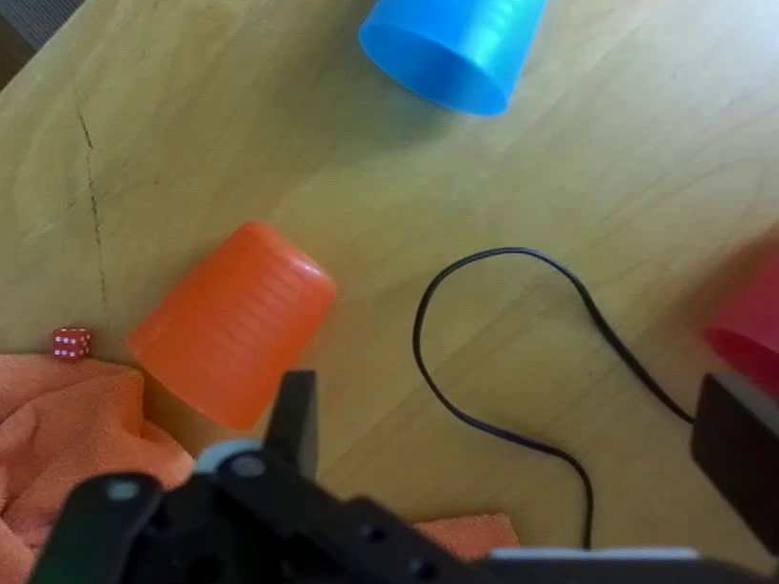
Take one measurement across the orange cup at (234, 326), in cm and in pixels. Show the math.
Real span ≈ 8.7 cm
Edges: (177, 398), (298, 247)
Span in pixels = √((298 − 177)² + (398 − 247)²) = 193 px
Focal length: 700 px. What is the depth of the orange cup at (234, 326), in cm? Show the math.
Depth = focal length × real span ÷ span in pixels = 700 × 8.7 ÷ 193 = 31.6 cm
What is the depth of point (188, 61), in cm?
36.4
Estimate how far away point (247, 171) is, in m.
0.37
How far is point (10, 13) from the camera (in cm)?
111.4
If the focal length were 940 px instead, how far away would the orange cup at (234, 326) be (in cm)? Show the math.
Depth = focal length × real span ÷ span in pixels = 940 × 8.7 ÷ 193 = 42.4 cm
